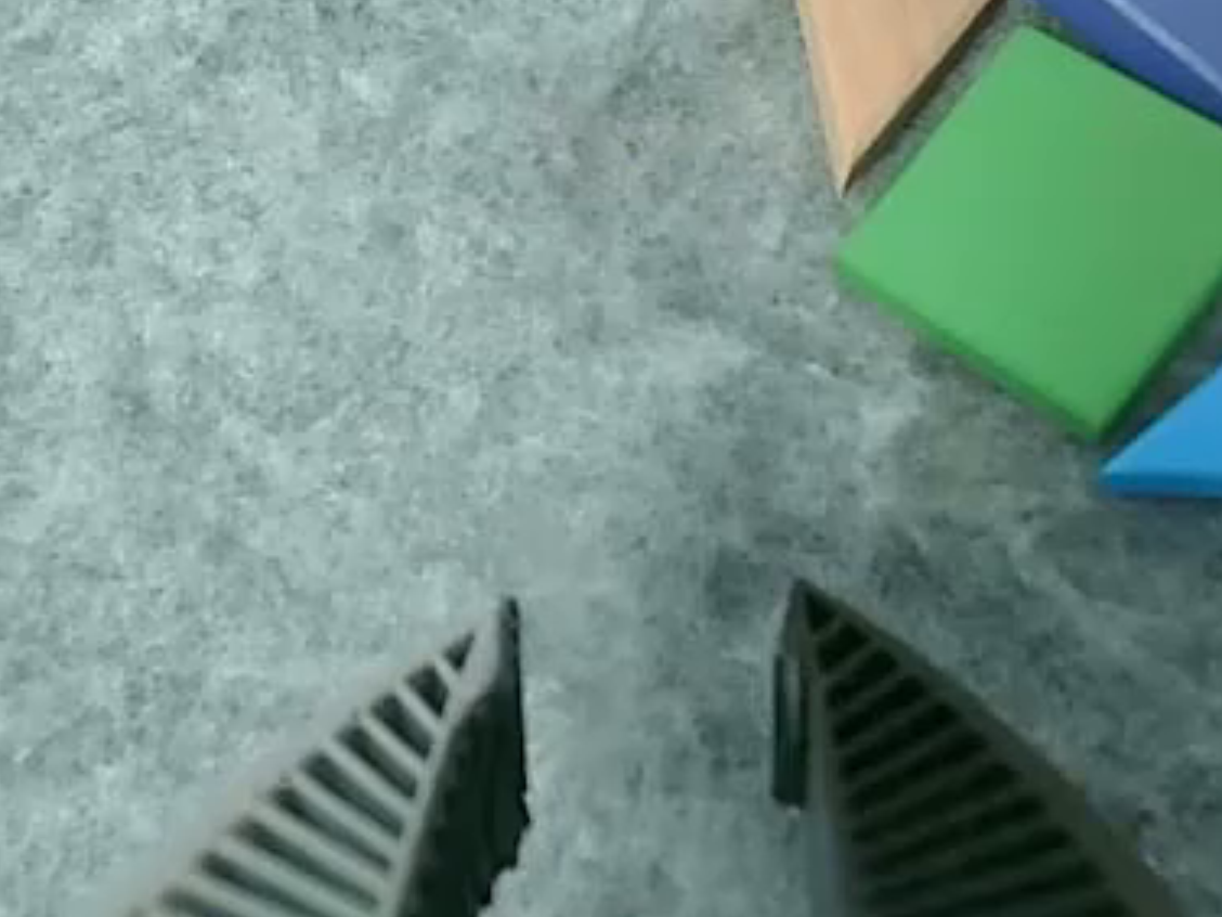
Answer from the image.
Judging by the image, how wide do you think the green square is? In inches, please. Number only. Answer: 1.3
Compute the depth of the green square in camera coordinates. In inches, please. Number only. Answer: 5.8
